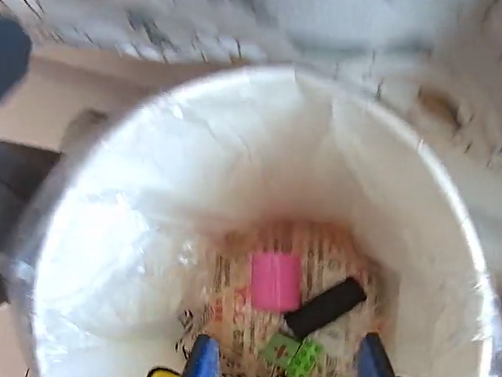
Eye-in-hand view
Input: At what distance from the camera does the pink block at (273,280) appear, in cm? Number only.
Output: 43.8
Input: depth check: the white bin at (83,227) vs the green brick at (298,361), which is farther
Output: green brick
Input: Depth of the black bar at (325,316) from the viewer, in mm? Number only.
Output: 463
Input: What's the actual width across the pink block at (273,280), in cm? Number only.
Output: 4.9
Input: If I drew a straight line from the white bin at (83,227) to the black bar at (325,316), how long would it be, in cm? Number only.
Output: 28.0
